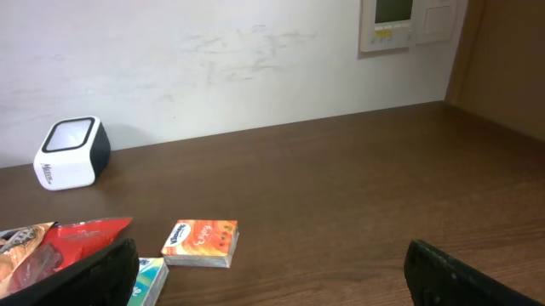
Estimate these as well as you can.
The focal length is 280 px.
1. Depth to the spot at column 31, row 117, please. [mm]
548 millimetres
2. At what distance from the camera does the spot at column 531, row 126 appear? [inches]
20.2 inches
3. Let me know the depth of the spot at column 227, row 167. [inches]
19.4 inches
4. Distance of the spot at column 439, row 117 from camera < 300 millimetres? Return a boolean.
false
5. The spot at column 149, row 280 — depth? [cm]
26.7 centimetres
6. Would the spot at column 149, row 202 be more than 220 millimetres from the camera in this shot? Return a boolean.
true
